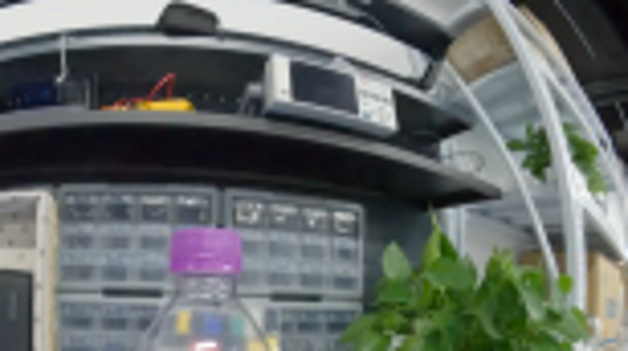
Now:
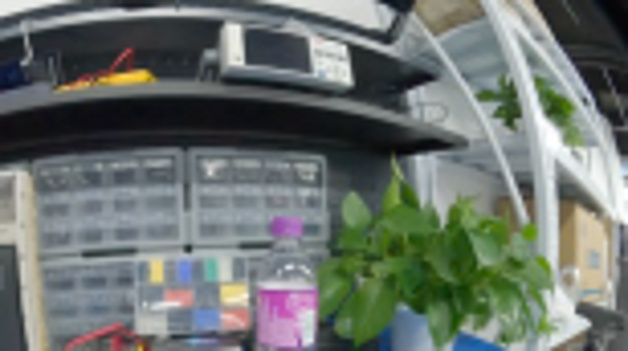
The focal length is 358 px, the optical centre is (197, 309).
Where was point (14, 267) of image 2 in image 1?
[28, 296]
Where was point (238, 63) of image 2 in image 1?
[284, 97]
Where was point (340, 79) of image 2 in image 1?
[385, 123]
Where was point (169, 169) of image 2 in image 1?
[203, 209]
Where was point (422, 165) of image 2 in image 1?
[453, 218]
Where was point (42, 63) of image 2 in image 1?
[77, 83]
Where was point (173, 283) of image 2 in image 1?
[199, 331]
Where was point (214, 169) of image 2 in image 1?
[250, 212]
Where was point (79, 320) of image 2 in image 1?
out of view
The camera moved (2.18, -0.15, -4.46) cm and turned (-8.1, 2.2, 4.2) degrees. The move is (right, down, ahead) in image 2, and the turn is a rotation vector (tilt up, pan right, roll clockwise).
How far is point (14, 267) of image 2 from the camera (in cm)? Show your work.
Same point in image 1: (28, 296)
Lens distortion: too large to triangulate
Depth by eye: about 51.1 cm
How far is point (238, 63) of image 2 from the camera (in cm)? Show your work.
Same point in image 1: (284, 97)
Lens distortion: too large to triangulate
Depth by eye: about 41.4 cm
